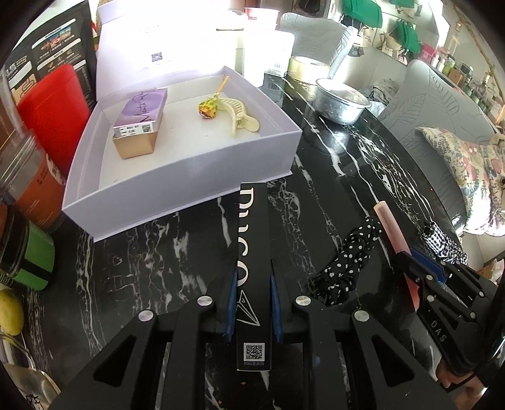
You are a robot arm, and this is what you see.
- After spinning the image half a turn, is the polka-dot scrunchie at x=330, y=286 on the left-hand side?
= yes
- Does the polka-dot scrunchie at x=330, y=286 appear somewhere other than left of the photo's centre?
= yes
